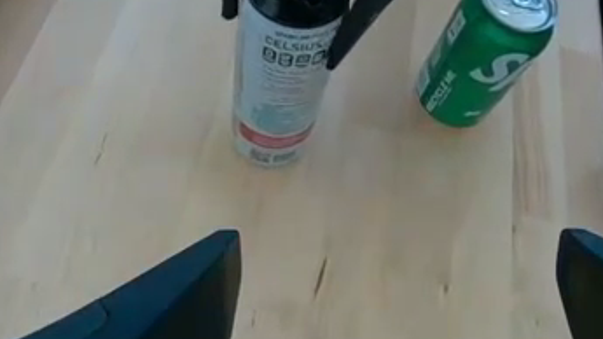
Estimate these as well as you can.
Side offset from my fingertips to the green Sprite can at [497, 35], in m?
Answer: About 0.088 m right.
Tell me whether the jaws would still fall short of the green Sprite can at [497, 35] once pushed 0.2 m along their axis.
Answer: yes
